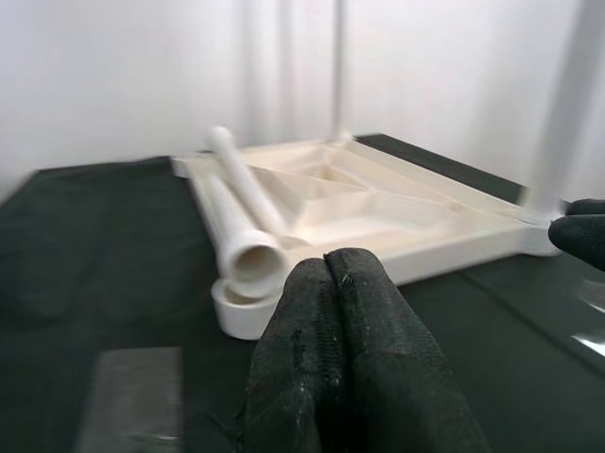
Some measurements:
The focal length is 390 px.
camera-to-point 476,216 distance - 43 cm
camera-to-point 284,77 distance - 84 cm
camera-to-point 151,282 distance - 38 cm
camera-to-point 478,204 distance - 46 cm
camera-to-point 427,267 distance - 36 cm
